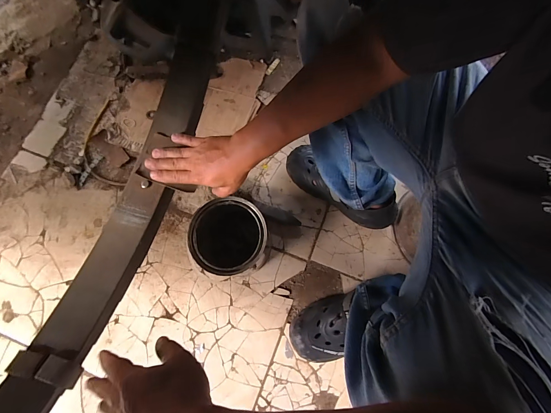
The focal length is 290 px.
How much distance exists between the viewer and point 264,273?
2.216 feet

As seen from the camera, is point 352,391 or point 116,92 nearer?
point 352,391

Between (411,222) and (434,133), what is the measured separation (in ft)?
0.82

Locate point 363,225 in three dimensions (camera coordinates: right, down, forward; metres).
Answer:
(0.207, 0.046, 0.677)

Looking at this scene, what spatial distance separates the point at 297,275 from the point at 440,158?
0.40 m

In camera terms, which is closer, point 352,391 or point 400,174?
point 352,391

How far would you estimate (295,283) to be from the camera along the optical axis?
0.67 meters

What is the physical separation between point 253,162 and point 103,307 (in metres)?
0.29

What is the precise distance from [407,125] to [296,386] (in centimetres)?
56.3

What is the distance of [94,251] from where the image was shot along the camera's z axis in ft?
1.38

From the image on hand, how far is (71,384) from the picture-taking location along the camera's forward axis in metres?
0.35

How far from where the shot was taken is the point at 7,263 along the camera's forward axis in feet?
2.24

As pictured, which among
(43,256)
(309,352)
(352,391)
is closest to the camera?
(352,391)

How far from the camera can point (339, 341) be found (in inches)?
23.13

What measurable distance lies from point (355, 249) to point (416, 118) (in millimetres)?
355

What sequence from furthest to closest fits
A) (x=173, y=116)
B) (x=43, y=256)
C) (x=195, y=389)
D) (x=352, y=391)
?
(x=43, y=256) > (x=173, y=116) > (x=352, y=391) > (x=195, y=389)

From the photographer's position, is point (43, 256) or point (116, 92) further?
point (116, 92)

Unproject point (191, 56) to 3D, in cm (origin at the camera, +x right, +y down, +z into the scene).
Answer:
(-14.4, -25.9, 49.7)

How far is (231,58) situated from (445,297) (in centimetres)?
81.7

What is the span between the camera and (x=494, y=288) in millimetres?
289

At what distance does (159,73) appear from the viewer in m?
0.79

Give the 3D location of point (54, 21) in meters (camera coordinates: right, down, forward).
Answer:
(-0.640, -0.535, 0.833)

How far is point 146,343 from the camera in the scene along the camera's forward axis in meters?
0.65
